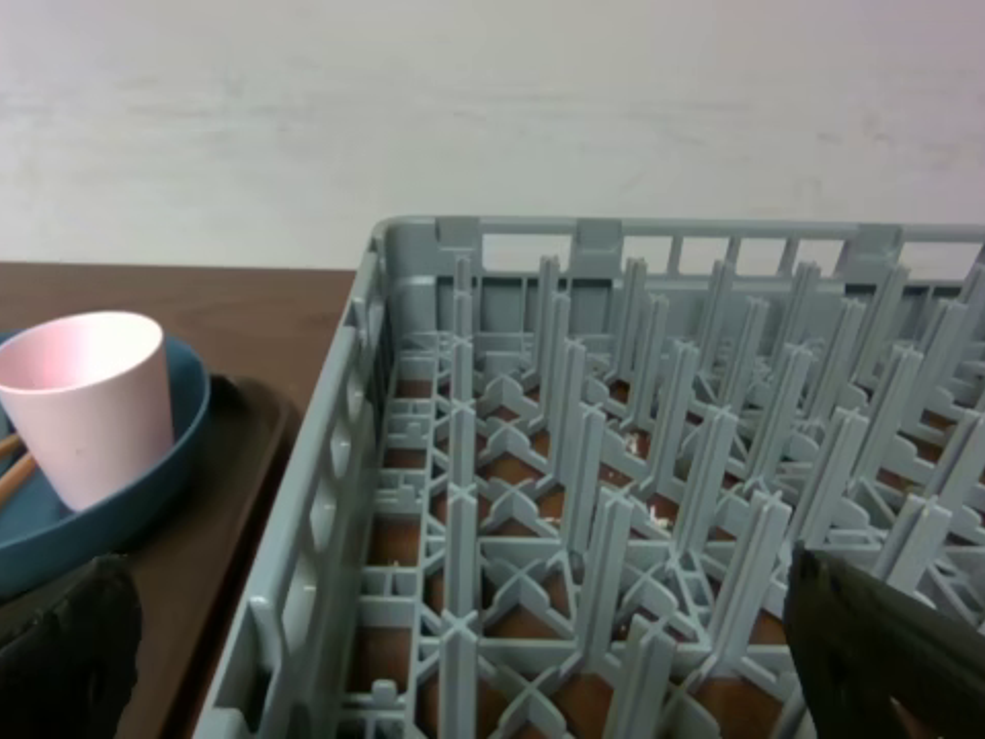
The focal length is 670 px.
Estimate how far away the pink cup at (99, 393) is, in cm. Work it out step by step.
Physical span ≈ 7.1 cm
Endpoints: (23, 440), (163, 355)
Apparent span = √((163 − 23)² + (440 − 355)²) = 164 px
Depth = focal length × physical span / apparent span = 670 × 7.1 / 164 = 29.0 cm
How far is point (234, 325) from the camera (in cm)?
52.1
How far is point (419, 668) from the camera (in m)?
0.254
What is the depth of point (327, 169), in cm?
56.9
